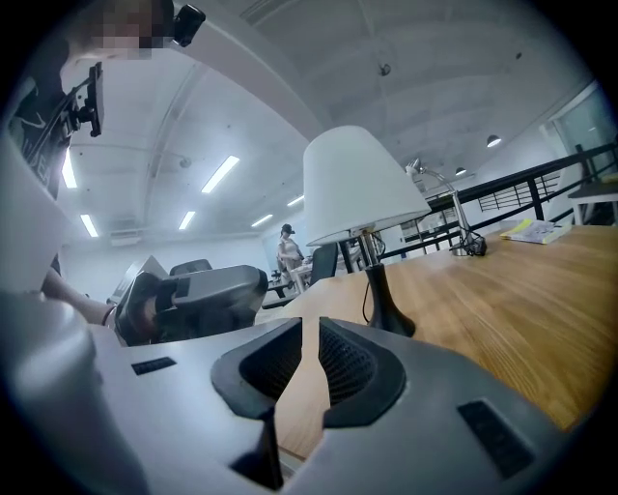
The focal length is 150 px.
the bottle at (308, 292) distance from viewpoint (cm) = Not in the image
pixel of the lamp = (364, 189)
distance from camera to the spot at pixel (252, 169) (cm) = 346.1
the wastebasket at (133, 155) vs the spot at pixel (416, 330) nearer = Wastebasket not visible
